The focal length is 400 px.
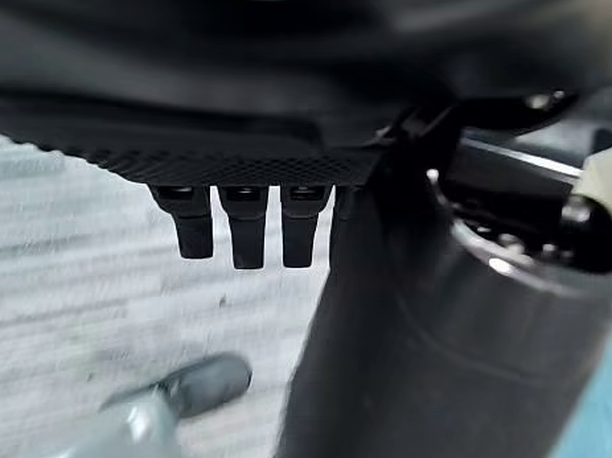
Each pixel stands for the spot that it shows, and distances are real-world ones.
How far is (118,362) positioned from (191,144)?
576mm

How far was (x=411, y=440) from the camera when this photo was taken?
0.064 meters

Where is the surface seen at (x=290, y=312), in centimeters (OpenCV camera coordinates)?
(-2.5, 12.6, 60.3)

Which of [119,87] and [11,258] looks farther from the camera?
[11,258]

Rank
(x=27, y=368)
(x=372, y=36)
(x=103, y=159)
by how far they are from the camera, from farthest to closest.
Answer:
(x=27, y=368), (x=103, y=159), (x=372, y=36)

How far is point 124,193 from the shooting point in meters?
0.596

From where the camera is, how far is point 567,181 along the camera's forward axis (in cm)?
6.3

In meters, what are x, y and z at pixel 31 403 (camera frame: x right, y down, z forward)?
(-0.371, 0.235, 0.521)

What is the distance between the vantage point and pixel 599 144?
0.063 meters

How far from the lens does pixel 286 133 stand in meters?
0.067

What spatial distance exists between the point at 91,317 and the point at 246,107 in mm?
597

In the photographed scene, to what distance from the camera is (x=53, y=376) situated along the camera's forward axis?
0.533 m

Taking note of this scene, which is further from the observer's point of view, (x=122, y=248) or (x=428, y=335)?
(x=122, y=248)

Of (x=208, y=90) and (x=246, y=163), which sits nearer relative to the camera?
(x=208, y=90)

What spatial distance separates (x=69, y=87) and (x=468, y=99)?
0.186 feet

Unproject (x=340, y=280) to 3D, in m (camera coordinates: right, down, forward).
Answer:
(0.006, 0.009, 0.073)

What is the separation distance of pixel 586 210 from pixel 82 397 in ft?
2.067

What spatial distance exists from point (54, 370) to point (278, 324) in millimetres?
315

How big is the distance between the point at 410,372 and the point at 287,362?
559 mm

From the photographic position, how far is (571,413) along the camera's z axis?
0.063 meters

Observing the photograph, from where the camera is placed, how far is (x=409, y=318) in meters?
0.060

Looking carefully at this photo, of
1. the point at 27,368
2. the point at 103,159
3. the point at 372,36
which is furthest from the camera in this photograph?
the point at 27,368

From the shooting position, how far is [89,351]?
0.546 meters
